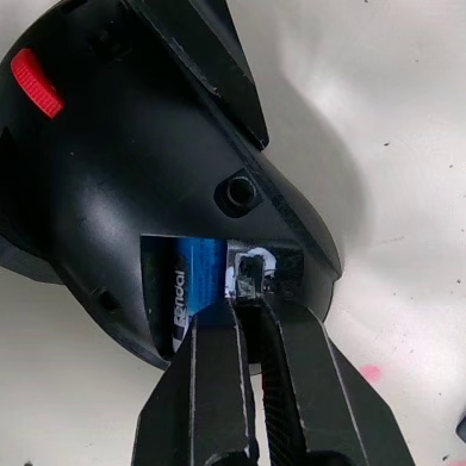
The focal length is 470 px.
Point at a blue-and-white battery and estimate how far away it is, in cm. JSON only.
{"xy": [200, 256], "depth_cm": 10.9}
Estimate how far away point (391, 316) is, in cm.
12.2
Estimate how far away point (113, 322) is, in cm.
11.8
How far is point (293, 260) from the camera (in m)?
0.107
